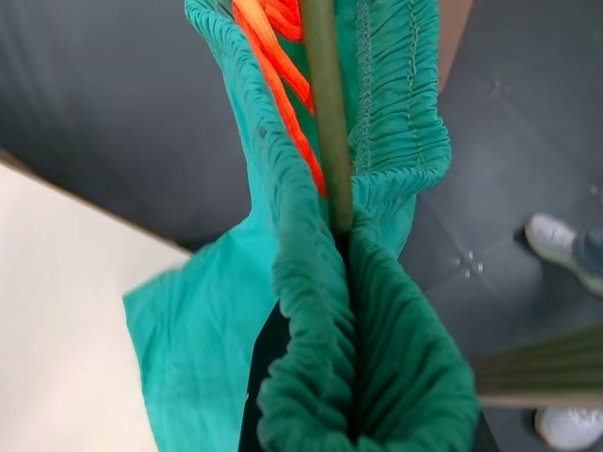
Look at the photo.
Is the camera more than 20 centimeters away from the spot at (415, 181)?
no
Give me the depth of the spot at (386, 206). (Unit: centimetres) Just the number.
11.5
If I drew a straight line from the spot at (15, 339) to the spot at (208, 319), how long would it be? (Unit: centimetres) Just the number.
18.4
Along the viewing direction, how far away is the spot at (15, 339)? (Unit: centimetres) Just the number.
28.9
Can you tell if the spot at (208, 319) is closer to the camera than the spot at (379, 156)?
no
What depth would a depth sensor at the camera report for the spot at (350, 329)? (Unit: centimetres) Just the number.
6.9
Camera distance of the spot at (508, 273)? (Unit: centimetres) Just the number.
97.4
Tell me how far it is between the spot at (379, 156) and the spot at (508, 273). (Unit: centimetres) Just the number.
100.4
